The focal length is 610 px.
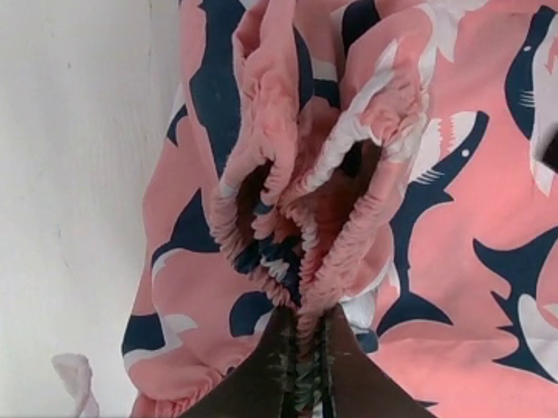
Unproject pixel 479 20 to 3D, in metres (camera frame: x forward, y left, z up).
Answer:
(0.249, -0.083, 0.078)

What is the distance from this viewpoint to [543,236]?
0.895 feet

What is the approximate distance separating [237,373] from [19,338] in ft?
0.950

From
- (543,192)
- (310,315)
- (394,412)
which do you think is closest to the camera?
(394,412)

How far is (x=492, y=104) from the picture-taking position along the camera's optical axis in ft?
0.856

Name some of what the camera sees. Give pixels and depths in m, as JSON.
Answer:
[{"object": "gathered waistband", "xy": [310, 270], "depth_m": 0.144}]

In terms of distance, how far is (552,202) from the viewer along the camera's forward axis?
0.270 m

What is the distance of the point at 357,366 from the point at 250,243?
62 mm

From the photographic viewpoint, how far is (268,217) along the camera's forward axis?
0.147 meters

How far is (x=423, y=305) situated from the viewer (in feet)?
0.908

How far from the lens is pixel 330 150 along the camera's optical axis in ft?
0.451

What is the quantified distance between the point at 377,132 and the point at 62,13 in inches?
8.96

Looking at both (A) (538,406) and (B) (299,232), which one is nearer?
(B) (299,232)

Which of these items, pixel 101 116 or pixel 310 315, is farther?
pixel 101 116

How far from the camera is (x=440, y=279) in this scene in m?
0.275

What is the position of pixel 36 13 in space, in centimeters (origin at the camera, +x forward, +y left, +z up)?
(30.8, 11.9, 9.6)

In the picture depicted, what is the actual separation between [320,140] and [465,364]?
0.177m

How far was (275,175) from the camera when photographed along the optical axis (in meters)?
0.140
